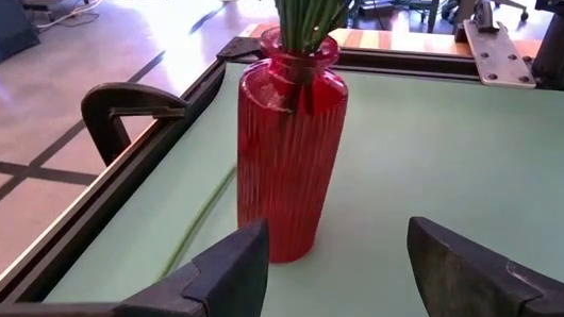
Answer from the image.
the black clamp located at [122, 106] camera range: 0.323 metres
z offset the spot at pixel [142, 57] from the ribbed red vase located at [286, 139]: 2.450 metres
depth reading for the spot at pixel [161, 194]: 0.270 metres
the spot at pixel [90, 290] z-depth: 0.209 metres
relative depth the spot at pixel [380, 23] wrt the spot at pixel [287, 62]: 2.484 metres
